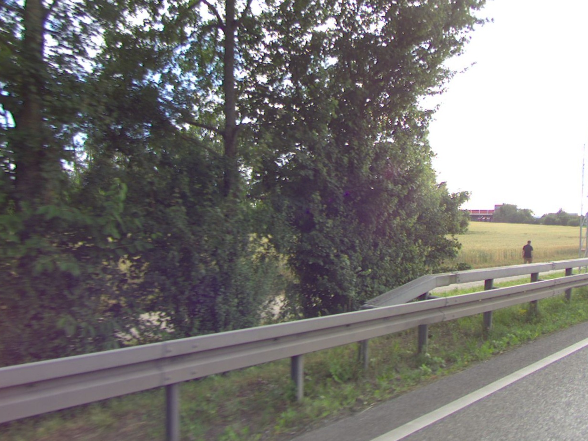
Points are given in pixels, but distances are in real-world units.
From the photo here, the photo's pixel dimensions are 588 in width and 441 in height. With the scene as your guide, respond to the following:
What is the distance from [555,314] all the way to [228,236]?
6975 millimetres

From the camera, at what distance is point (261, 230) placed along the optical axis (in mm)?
7166

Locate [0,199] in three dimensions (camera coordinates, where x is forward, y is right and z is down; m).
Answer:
(4.80, -3.11, -0.21)

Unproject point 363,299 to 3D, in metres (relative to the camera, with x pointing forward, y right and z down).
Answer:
(8.60, 1.24, 1.37)

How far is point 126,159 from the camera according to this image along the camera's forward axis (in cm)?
659

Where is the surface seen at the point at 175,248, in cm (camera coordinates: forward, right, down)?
(575, -147, 33)

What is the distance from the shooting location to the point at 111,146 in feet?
21.3

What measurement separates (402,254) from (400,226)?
0.54 m

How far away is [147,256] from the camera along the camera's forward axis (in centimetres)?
568

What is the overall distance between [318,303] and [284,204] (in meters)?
2.52

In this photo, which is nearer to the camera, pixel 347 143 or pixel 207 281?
pixel 207 281

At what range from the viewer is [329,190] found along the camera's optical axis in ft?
25.7

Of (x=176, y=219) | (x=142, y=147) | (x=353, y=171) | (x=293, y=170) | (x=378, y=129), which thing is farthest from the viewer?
(x=378, y=129)

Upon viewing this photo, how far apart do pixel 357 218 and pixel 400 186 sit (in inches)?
36.5

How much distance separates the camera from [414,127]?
1093 cm

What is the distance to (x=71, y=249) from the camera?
18.1ft

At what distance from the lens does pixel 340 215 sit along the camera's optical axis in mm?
8563

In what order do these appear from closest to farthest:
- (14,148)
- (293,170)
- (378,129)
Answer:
1. (14,148)
2. (293,170)
3. (378,129)

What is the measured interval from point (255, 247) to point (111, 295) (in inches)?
82.8

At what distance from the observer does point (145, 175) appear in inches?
222

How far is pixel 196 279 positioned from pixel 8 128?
2.62 metres

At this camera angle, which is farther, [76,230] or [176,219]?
[176,219]
